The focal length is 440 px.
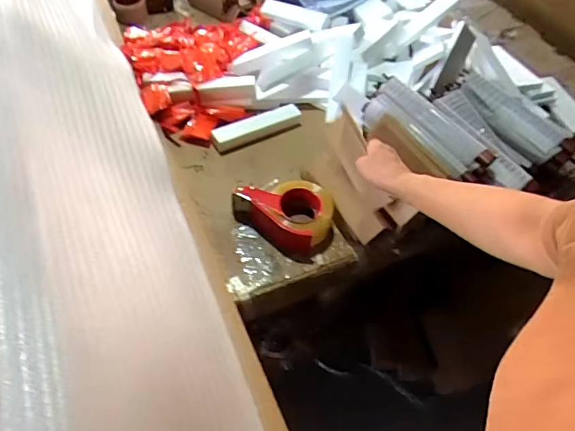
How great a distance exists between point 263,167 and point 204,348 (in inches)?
16.42

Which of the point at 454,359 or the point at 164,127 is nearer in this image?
the point at 164,127

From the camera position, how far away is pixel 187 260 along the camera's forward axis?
0.68 meters

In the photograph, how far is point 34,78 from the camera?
0.70m

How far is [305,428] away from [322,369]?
0.551 feet

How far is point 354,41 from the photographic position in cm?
101.8

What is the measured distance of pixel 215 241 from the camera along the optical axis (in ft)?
2.54

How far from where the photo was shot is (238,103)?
0.95m

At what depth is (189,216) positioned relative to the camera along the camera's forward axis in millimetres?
782

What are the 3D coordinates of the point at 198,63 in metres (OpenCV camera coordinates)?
(-0.185, -0.316, 0.904)

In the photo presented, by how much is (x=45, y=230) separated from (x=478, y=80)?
0.87m

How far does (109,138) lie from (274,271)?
347mm

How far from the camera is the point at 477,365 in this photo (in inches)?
47.54

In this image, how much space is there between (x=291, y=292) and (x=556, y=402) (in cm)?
52.1

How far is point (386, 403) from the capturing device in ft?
4.08

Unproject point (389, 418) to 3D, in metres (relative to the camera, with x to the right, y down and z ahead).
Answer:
(0.287, 0.569, 1.224)

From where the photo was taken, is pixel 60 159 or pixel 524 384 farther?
pixel 60 159

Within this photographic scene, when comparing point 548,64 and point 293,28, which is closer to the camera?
point 293,28

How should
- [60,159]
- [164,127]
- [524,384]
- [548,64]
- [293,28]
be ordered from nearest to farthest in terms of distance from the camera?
1. [524,384]
2. [60,159]
3. [164,127]
4. [293,28]
5. [548,64]

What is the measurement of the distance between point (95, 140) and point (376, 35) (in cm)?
71.4

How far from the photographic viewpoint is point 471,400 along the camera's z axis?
3.960 ft

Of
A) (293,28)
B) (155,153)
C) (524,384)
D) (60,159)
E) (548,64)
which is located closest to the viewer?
(524,384)

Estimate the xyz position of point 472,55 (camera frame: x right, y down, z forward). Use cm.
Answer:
(43.4, -37.5, 102.4)
